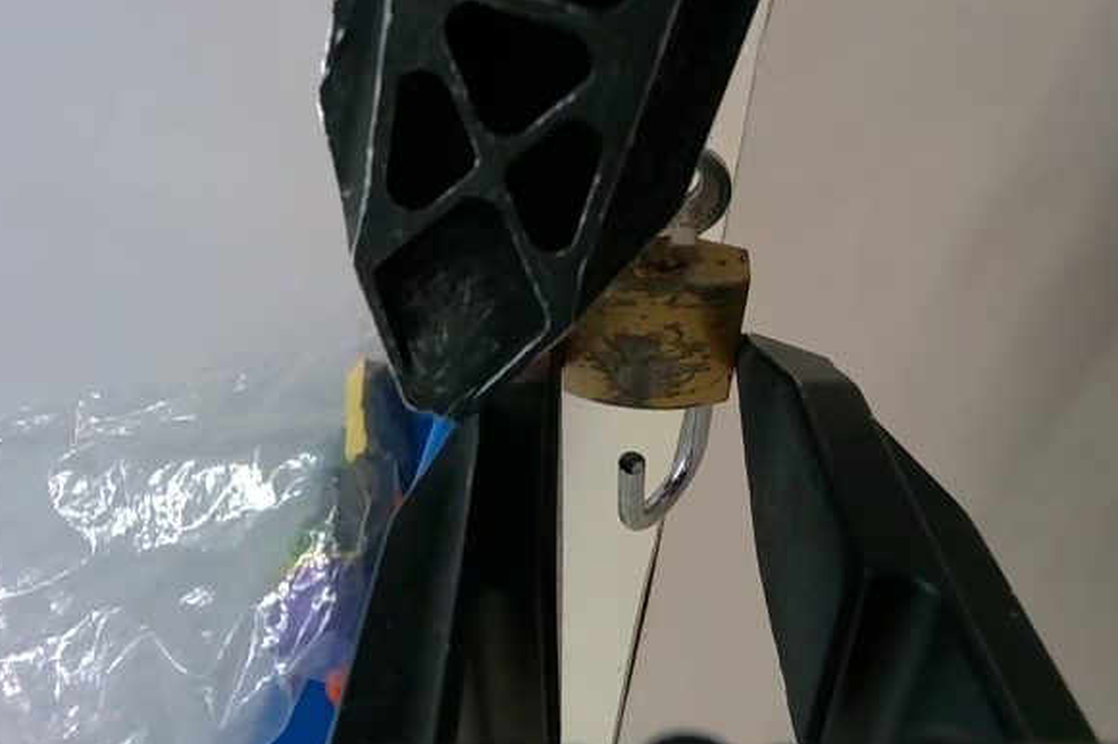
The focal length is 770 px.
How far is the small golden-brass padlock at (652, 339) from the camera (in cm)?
10.1
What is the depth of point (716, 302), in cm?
9.6
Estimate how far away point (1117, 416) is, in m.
0.149
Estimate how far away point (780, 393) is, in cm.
8.2
